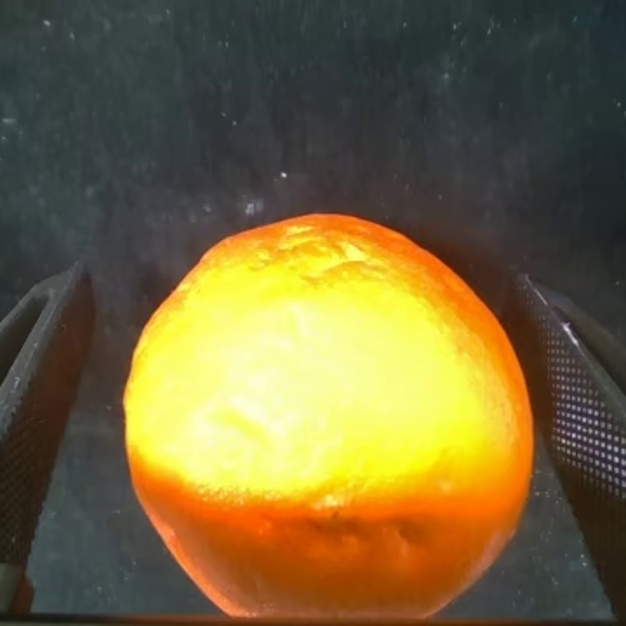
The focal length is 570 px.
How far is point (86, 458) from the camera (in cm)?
15.8
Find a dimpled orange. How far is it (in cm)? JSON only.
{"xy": [326, 402], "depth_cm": 7.4}
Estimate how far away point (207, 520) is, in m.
0.078
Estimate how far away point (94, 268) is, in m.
0.138
